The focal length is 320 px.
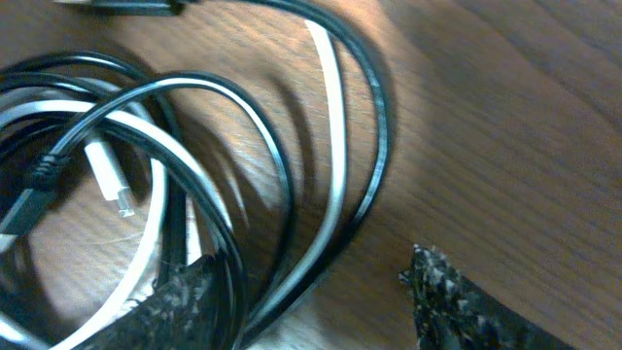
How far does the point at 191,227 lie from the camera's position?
10.3 centimetres

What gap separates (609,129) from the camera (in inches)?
3.85

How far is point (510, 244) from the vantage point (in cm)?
9.8

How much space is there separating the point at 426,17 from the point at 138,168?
107 mm

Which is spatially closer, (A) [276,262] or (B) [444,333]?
(B) [444,333]

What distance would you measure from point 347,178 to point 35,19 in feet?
0.396

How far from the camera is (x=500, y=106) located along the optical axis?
10.0cm

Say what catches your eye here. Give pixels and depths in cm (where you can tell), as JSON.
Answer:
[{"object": "white cable plug", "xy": [110, 180]}, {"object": "white strand", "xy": [337, 193]}, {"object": "black plug", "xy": [29, 198], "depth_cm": 9.6}]

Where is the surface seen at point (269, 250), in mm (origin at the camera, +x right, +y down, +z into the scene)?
(-12, 25, 102)

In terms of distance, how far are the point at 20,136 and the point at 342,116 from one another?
106 mm

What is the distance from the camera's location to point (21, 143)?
104 millimetres

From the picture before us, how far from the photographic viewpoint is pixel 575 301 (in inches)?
3.82

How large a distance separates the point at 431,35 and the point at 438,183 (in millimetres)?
48

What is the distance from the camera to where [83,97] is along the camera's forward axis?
0.101m

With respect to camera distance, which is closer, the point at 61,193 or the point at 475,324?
the point at 475,324

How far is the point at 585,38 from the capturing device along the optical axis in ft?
0.324

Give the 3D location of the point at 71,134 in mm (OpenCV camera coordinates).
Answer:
(-67, -11, 89)

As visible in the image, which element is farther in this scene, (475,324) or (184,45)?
(184,45)
